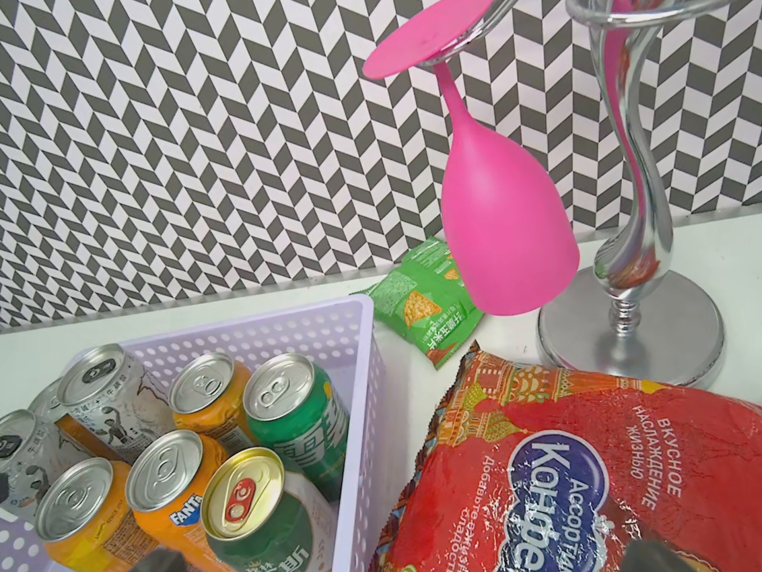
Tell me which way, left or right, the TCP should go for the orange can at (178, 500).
left

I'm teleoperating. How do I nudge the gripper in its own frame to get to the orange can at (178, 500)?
12.7 centimetres to the left, 14.2 centimetres down, 13.8 centimetres forward.

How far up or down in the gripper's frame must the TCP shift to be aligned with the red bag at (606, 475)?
12.9 centimetres down.

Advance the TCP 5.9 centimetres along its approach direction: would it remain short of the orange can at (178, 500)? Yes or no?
Yes.

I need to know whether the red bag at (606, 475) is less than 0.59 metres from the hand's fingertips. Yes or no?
Yes.

